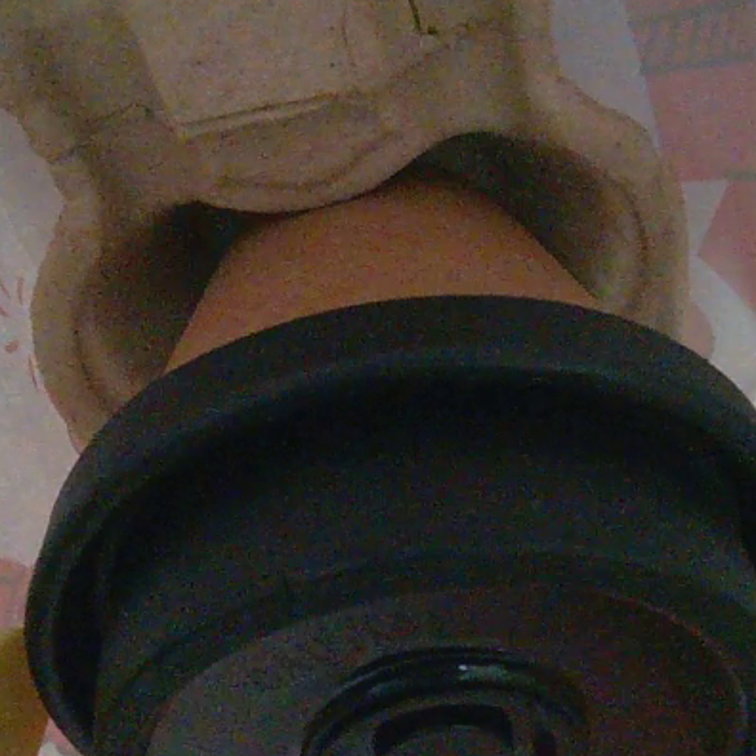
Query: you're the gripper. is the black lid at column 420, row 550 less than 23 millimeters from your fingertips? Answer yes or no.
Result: No.
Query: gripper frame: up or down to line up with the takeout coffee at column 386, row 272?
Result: Up.
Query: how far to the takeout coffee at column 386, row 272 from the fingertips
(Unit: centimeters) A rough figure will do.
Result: 5 centimeters.
